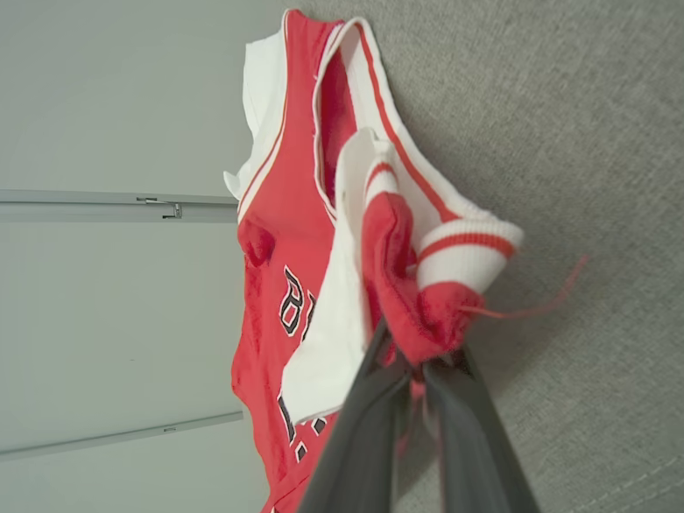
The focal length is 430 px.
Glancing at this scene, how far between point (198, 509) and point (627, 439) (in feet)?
4.513

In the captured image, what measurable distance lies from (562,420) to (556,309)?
0.039 m

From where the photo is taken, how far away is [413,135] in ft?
0.499

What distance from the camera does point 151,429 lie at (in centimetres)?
133.8

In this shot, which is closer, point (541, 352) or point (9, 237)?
point (541, 352)

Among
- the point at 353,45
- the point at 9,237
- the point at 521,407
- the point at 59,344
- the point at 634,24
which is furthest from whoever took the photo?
the point at 59,344

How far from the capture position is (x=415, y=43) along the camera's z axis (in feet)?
0.476

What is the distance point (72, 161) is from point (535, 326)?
2.725ft

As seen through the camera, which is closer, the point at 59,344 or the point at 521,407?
the point at 521,407

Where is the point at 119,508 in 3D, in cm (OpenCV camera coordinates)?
(-58.8, 66.9, 117.6)

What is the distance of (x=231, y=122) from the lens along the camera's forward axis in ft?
2.563

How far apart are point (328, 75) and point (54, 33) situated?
0.611m

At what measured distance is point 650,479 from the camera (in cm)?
11.2

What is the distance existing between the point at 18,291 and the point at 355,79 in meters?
0.962

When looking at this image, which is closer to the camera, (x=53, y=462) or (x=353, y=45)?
(x=353, y=45)

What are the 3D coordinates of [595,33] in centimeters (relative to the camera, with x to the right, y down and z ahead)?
(5.7, -5.1, 9.2)

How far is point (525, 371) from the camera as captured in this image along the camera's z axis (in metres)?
0.132

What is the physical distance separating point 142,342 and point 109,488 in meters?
0.450

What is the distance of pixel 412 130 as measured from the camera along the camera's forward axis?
15.2 cm

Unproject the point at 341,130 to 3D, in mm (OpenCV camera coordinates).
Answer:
(0, -56, 197)

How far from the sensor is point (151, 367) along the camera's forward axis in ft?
3.800

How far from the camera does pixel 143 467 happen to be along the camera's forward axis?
4.095 ft

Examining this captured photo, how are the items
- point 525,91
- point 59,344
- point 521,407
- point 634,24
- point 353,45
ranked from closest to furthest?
point 634,24 < point 525,91 < point 521,407 < point 353,45 < point 59,344
